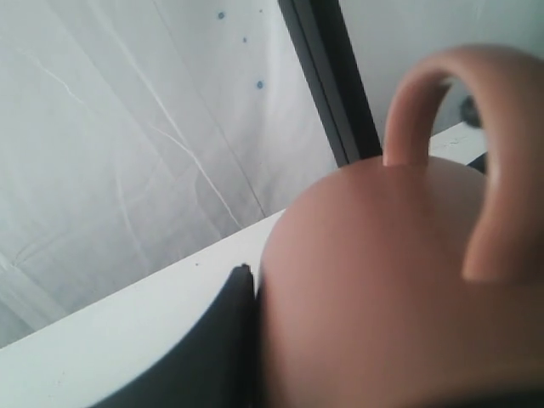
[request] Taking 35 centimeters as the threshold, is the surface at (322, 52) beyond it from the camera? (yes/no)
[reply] No.
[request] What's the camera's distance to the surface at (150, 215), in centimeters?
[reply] Roughly 65.8 centimeters.
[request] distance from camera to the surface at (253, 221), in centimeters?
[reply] Roughly 69.9 centimeters.
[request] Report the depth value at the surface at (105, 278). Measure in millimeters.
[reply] Roughly 692 millimeters.
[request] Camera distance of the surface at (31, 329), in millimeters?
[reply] Roughly 706 millimeters.
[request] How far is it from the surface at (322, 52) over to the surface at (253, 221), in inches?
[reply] Roughly 22.2 inches.
